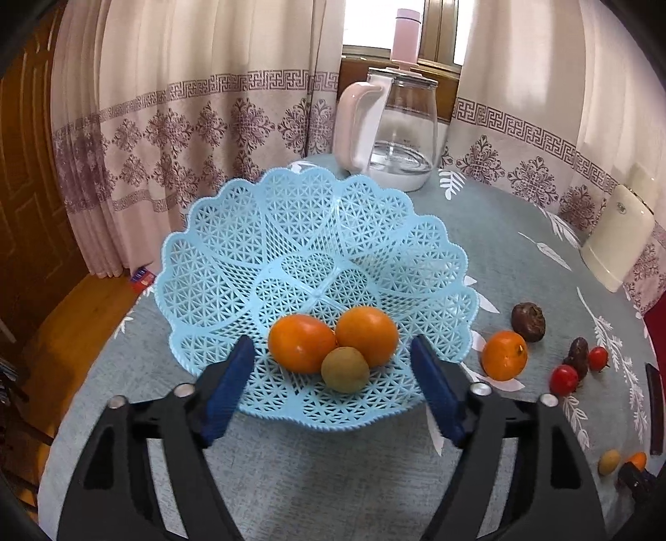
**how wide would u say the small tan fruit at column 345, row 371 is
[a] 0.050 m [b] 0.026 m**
b

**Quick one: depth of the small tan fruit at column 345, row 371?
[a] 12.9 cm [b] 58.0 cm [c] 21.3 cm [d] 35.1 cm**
a

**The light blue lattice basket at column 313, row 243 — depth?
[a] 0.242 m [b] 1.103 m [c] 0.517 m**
a

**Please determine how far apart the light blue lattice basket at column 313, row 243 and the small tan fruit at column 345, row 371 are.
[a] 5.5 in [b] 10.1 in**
a

